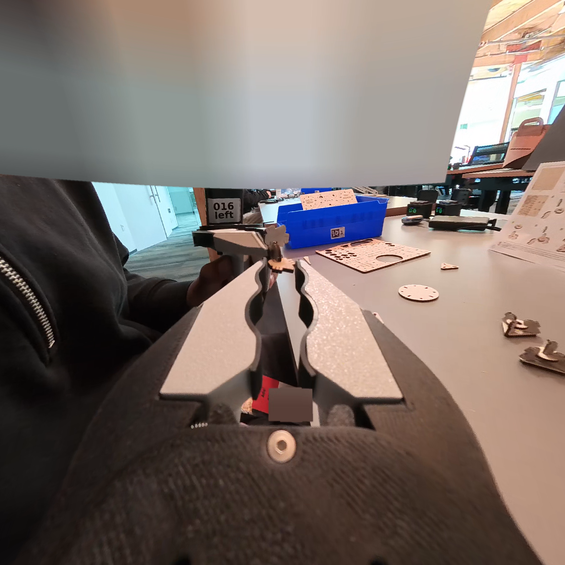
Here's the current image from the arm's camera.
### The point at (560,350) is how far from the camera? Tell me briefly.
The camera is 230 mm from the point at (560,350).

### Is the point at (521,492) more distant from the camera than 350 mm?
no

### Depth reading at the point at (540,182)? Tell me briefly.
That's 433 mm.

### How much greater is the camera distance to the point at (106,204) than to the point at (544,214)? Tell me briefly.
Estimated 3250 mm.

